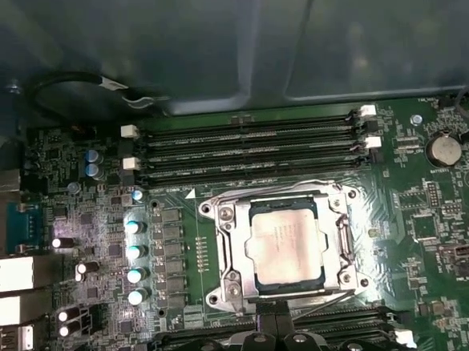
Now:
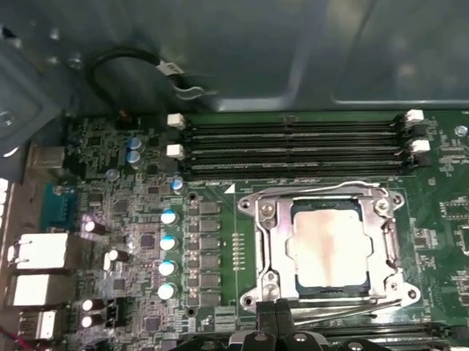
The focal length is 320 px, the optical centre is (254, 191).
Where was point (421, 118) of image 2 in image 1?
[373, 113]
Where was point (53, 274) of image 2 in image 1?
[25, 294]
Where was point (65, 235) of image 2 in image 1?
[31, 258]
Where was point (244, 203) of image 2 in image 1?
[204, 207]
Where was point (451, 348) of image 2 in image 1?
[395, 332]
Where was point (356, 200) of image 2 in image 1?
[312, 198]
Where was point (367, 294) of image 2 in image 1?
[322, 286]
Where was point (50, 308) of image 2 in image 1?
[27, 323]
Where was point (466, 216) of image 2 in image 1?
[417, 205]
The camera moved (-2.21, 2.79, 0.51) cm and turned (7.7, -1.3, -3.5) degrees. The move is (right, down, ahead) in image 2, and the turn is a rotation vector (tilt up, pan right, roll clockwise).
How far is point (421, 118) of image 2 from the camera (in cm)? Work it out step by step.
Same point in image 1: (373, 113)
Lens distortion: small
Corrected for the turn = (373, 113) rotated by (-7.7, 1.3, 3.5) degrees = (382, 164)
Shift in y = 164 − 118 = 46 px
Pixels from centre = 164 − 191 = -27 px
Depth = (focal length × move down − pixels from centre × move ahead) / shift = (320 × 2.79 − (-27) × 0.51) / 46 = (892.8 − (-13.77)) / 46 = 906.57 / 46 = 19.7 cm
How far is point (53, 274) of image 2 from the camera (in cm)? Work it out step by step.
Same point in image 1: (25, 294)
Lens distortion: small
Corrected for the turn = (25, 294) rotated by (-7.7, 1.3, 3.5) degrees = (17, 327)
Shift in y = 327 − 274 = 53 px
Pixels from centre = 327 − 191 = 136 px
Depth = (focal length × move down − pixels from centre × move ahead) / shift = (320 × 2.79 − 136 × 0.51) / 53 = (892.8 − 69.36) / 53 = 823.44 / 53 = 15.5 cm
